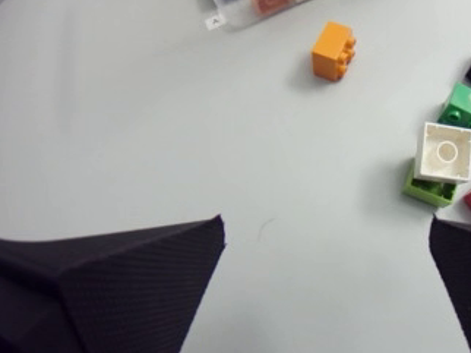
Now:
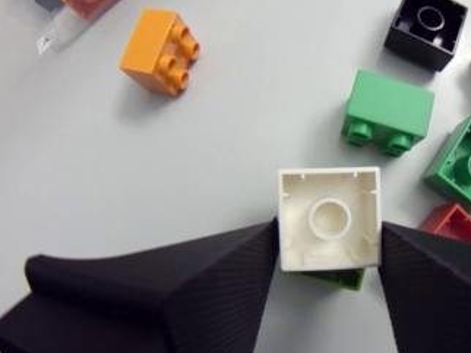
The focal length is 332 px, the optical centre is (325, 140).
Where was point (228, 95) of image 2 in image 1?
[371, 88]
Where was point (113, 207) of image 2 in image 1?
[276, 144]
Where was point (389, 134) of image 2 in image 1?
[470, 118]
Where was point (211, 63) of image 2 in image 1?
[359, 67]
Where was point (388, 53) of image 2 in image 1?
[466, 80]
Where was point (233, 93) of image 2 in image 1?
[374, 86]
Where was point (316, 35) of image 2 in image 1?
[425, 63]
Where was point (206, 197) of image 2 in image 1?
[351, 145]
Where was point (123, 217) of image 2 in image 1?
[284, 152]
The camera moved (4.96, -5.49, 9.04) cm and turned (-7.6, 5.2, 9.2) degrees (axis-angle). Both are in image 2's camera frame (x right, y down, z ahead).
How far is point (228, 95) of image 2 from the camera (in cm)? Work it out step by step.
Same point in image 1: (371, 88)
Lens distortion: small
Without the rotation = (371, 88) rotated by (7.6, -5.2, -9.2) degrees = (329, 38)
Disparity in x = 329 − 228 = 101 px
Pixels from centre = 329 − 325 = 4 px
Depth = (focal length × move right − pixels from centre × move ahead) ÷ disparity = (332 × 4.96 − 4 × 9.04) ÷ 101 = (1646.72 − 36.16) ÷ 101 = 1610.56 ÷ 101 = 15.9 cm
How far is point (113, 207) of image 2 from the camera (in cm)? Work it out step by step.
Same point in image 1: (276, 144)
Lens distortion: too large to triangulate
Estimated depth ≈ 14.1 cm
